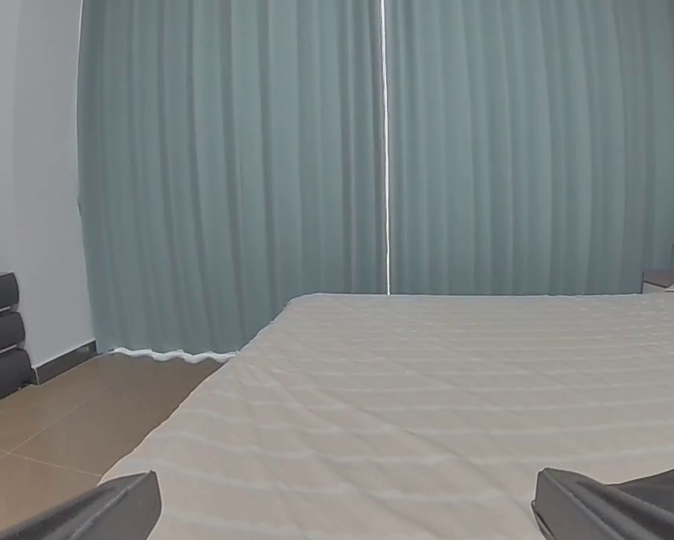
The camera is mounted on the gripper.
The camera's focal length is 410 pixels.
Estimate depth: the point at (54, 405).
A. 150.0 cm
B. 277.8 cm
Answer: A.
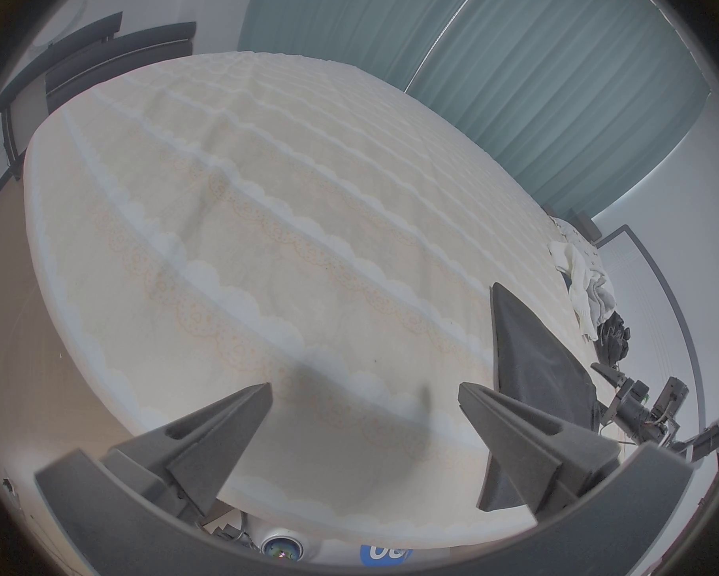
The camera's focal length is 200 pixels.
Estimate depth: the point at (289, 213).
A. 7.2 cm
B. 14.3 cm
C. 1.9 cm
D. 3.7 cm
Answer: B.
